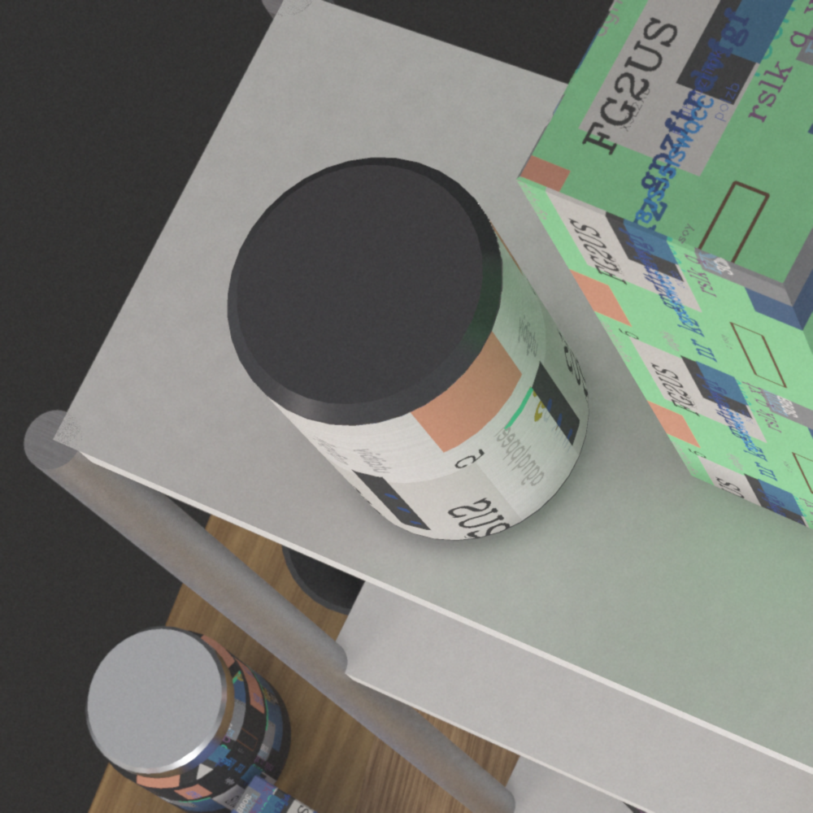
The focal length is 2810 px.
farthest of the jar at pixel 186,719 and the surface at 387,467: the jar at pixel 186,719
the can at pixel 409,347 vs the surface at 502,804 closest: the can at pixel 409,347
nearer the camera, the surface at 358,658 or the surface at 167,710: the surface at 358,658
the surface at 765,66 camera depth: 598 mm
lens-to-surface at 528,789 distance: 1348 mm
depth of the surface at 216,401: 843 mm
